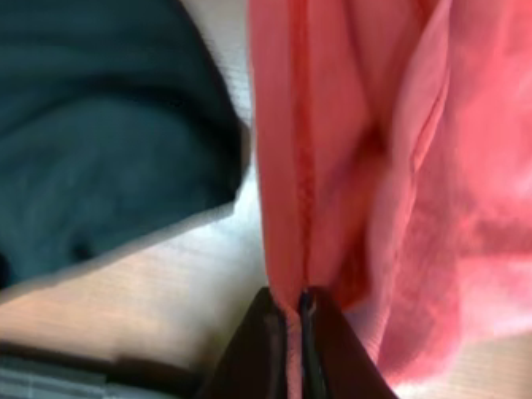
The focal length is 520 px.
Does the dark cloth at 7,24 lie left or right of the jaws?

left

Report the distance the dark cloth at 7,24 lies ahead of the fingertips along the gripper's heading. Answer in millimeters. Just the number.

251

